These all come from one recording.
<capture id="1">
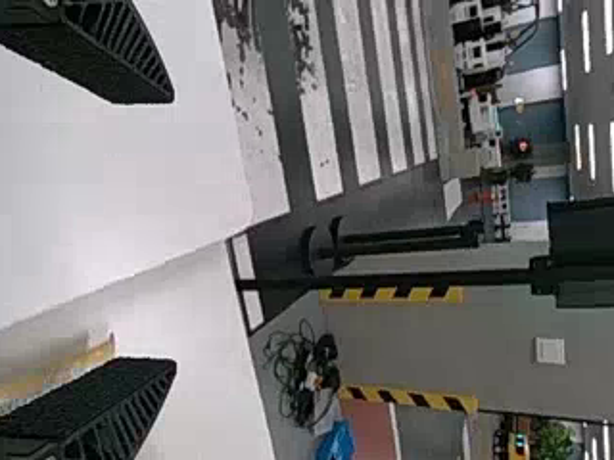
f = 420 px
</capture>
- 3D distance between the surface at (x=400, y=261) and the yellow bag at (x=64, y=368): 2.42 metres.
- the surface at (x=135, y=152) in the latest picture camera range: 0.43 metres.
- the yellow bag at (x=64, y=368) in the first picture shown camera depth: 0.37 metres.
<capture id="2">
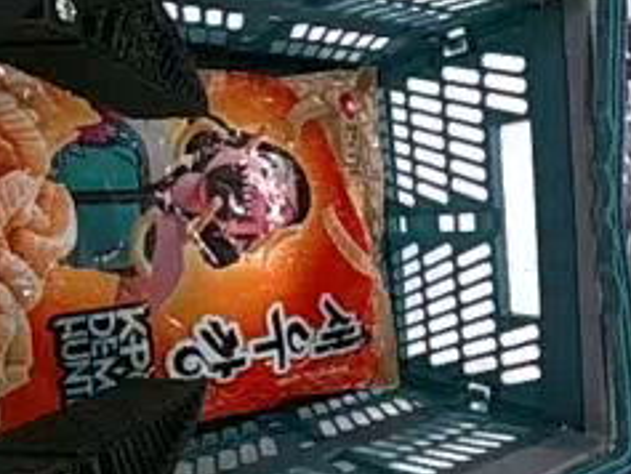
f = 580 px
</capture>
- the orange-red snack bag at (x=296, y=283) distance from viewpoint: 0.26 metres.
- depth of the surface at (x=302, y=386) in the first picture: 2.11 metres.
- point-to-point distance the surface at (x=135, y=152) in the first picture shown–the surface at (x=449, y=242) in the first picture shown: 1.81 metres.
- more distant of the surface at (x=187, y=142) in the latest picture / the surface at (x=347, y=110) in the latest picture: The surface at (x=347, y=110) in the latest picture.
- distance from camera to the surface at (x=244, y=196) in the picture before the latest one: 0.59 metres.
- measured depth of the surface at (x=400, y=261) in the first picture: 2.65 metres.
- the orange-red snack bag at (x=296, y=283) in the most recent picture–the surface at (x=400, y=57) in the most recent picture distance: 0.13 metres.
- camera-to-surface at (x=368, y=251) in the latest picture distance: 0.29 metres.
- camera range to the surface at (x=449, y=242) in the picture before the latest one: 2.01 metres.
